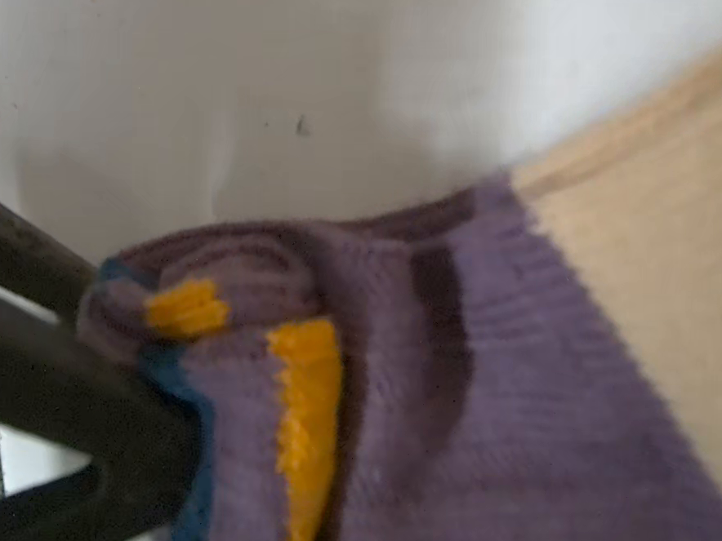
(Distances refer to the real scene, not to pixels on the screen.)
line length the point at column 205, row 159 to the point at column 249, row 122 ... 0.4 inches
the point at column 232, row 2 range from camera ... 3.4 inches
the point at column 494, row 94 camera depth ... 3.0 inches
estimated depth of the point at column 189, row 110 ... 3.7 inches
